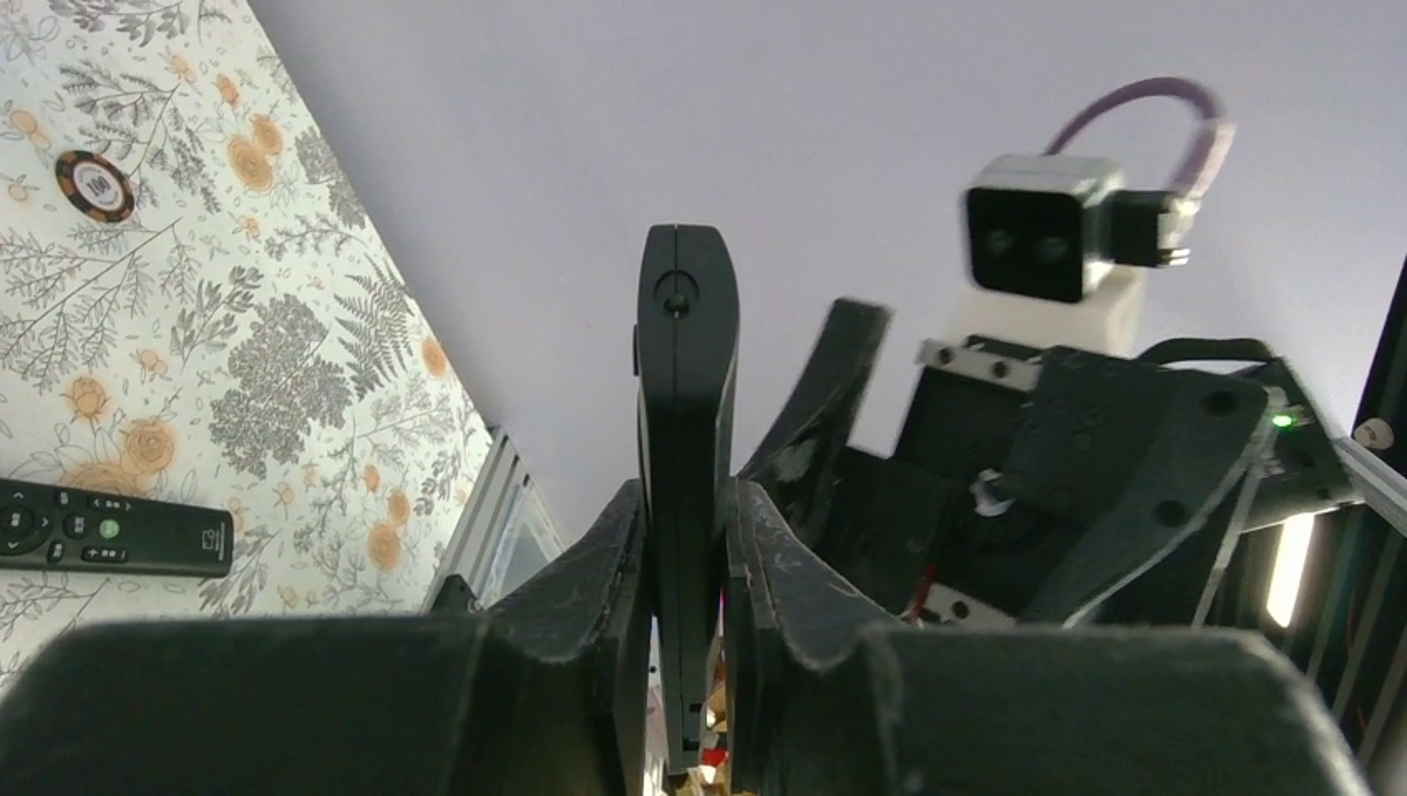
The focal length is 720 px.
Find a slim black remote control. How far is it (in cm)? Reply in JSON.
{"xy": [70, 529], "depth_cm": 32.7}
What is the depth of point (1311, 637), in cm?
276.5
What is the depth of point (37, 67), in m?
0.383
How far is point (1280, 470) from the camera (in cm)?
23.7
